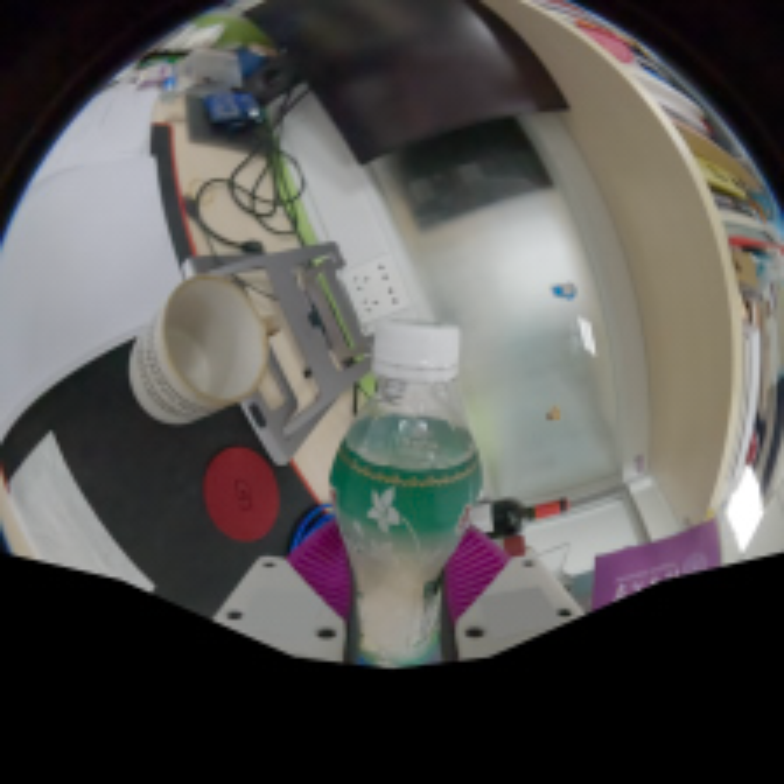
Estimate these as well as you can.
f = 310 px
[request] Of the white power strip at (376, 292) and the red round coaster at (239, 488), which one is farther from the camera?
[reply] white power strip
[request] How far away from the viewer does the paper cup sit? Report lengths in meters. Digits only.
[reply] 0.221
